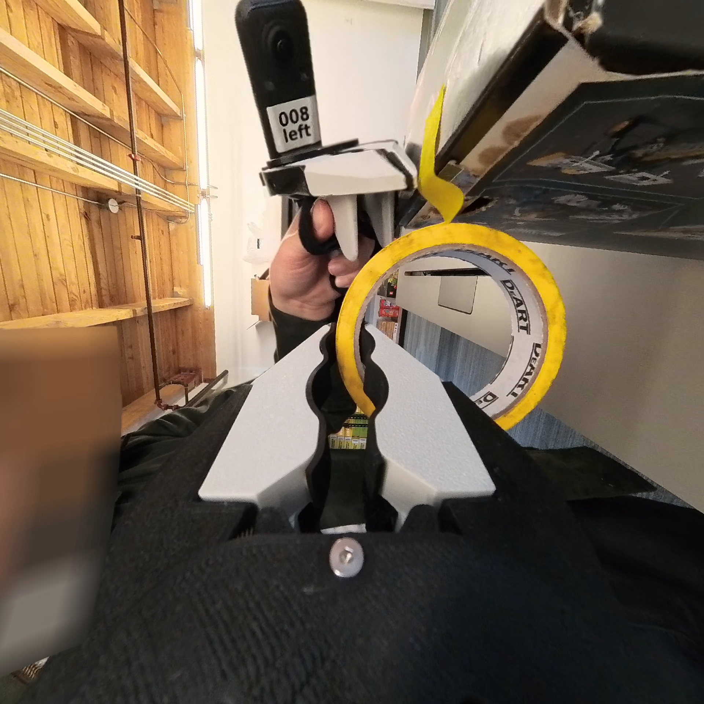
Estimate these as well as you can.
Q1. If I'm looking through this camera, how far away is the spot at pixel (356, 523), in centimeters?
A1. 33.3 cm, roughly.

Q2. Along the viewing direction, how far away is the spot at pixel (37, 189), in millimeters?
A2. Roughly 2370 mm from the viewpoint.

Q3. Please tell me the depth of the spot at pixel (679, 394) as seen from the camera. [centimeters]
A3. It's roughly 25.7 cm from the lens.

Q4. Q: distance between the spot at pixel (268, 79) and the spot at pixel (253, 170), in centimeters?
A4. The distance is about 477.7 cm.

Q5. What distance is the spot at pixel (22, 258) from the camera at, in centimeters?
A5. It's roughly 228.0 cm from the lens.

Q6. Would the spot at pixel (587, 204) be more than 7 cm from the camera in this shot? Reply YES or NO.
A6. YES

